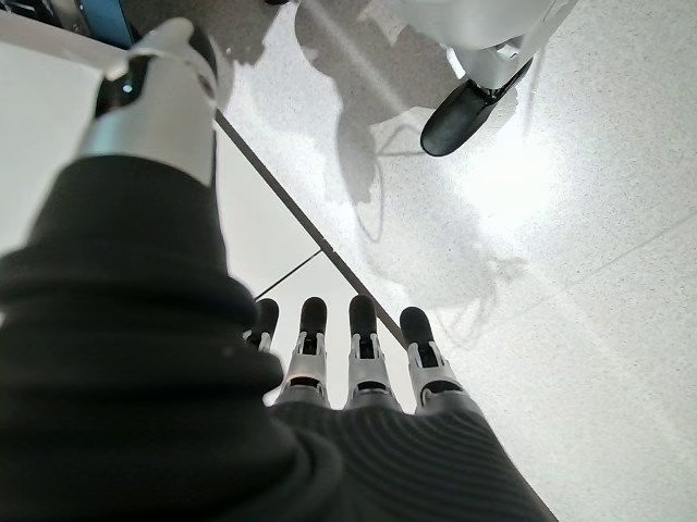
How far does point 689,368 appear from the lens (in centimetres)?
50.8

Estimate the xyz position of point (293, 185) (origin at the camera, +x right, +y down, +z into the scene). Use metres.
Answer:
(-0.054, -0.101, 0.608)

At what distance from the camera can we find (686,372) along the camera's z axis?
0.510m

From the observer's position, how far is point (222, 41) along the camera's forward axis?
594mm

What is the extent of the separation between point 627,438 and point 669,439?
0.055 metres

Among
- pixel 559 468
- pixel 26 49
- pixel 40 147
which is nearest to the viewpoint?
pixel 40 147

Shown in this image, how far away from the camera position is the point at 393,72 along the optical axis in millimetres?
531

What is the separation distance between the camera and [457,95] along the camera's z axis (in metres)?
0.476

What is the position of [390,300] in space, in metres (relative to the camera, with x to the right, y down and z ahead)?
(0.116, 0.103, 0.595)

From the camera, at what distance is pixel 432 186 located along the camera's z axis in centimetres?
54.7

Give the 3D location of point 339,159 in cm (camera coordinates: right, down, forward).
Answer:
(2.6, -14.0, 57.8)

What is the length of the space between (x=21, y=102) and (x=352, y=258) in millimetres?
458

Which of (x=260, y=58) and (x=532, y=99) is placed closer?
(x=532, y=99)

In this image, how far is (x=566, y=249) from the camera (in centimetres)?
51.8

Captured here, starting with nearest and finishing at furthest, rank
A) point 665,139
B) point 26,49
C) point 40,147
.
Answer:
point 40,147 → point 26,49 → point 665,139

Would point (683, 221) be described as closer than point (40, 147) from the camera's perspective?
No

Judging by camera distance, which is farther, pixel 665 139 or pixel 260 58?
pixel 260 58

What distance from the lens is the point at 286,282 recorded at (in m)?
0.426

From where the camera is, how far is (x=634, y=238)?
494 mm

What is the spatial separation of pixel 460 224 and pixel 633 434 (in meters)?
0.412

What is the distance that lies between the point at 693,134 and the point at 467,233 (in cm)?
29.6

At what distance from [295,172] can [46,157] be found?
37.3 cm

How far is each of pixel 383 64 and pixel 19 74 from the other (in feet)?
1.451
